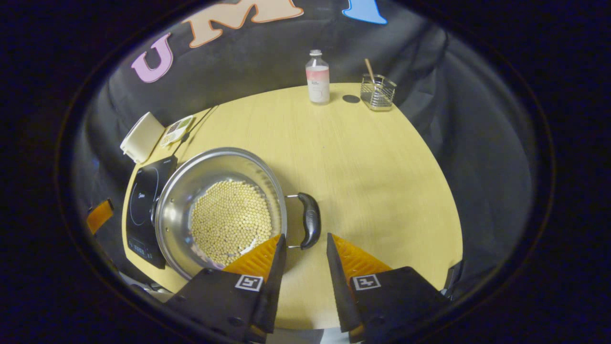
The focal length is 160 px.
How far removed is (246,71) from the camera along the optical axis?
0.400 m

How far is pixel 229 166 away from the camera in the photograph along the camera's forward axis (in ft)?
0.868

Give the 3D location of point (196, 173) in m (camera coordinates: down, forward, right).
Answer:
(-0.005, 0.259, -0.227)

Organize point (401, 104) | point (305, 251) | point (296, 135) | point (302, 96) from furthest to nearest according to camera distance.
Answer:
point (401, 104)
point (302, 96)
point (296, 135)
point (305, 251)

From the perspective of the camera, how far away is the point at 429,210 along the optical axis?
22.5cm

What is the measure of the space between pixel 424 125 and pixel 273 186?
765mm

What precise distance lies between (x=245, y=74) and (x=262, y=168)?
478 mm

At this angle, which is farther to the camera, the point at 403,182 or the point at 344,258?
the point at 403,182

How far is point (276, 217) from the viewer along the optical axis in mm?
244

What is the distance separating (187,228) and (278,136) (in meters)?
0.331

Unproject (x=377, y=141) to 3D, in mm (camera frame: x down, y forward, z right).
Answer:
(-93, 326, 168)

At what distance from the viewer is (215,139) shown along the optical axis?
0.389m

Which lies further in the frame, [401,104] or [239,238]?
[401,104]

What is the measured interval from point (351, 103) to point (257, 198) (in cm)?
41.1

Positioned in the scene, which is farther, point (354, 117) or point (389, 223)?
point (354, 117)

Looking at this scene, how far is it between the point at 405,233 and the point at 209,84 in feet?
2.558

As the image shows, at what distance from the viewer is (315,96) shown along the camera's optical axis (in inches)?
15.28

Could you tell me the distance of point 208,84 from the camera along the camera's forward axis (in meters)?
0.397

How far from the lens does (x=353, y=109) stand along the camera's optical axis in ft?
1.307

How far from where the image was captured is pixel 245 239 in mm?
232

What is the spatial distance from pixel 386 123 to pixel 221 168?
42.6 centimetres

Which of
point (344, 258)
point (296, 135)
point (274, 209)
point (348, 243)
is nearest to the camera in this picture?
point (344, 258)

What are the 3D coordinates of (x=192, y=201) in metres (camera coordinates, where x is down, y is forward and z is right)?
(0.064, 0.268, -0.253)
